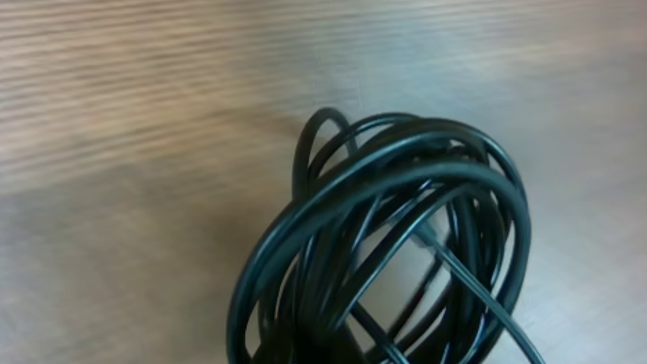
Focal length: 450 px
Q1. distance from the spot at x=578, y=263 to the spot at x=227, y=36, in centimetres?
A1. About 22.3 centimetres apart.

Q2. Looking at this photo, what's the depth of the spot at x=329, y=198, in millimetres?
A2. Its depth is about 98 millimetres.

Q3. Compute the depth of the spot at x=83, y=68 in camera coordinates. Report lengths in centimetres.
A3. It's 12.9 centimetres away.

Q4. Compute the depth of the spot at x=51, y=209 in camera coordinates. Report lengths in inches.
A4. Approximately 5.2 inches.

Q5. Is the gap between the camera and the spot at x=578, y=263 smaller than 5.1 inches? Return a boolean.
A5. False

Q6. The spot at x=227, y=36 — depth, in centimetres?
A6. About 14.6 centimetres.

